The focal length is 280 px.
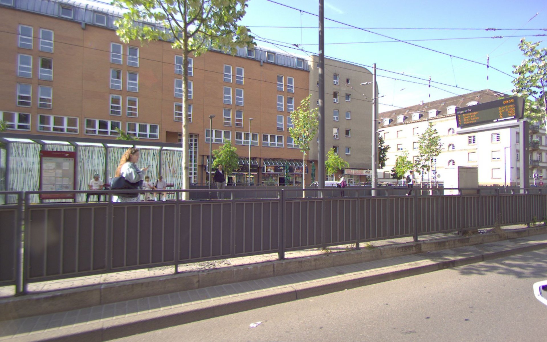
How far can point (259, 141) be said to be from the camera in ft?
126

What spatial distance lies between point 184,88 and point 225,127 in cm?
3306

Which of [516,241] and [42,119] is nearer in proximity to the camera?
[516,241]

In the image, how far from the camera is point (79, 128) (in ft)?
96.3

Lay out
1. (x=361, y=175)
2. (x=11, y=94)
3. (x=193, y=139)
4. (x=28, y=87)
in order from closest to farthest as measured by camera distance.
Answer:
(x=11, y=94) < (x=28, y=87) < (x=193, y=139) < (x=361, y=175)

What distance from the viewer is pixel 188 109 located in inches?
1471

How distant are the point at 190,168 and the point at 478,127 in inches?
1334

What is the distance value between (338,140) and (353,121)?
14.7 ft

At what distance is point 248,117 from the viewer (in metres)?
32.3

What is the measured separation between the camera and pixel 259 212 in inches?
152

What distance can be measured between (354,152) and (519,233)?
39.3m

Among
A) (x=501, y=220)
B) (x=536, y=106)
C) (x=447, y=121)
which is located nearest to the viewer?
(x=501, y=220)

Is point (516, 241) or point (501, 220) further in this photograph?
point (501, 220)

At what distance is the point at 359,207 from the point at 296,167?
35.8 meters

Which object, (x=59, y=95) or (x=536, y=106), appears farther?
(x=59, y=95)

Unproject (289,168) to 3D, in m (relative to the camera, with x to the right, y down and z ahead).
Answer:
(1.90, -0.68, 39.82)

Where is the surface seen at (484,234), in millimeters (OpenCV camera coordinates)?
(4603, 1310, 6193)

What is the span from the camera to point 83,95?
29.5m

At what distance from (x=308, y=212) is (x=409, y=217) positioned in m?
2.26

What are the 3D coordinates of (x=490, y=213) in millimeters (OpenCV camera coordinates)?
(4920, 899, 6419)

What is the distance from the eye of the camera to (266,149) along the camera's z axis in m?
38.9

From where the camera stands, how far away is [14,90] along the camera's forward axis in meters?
27.1

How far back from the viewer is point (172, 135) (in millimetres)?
34590
